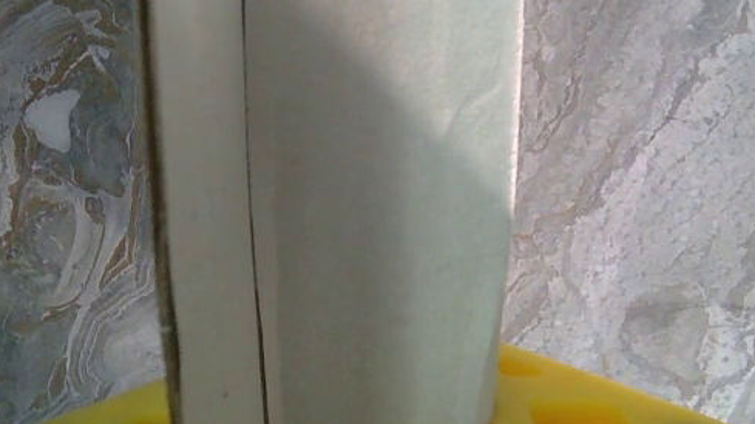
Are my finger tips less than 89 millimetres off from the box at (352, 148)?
yep
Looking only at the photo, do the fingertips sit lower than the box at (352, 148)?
yep
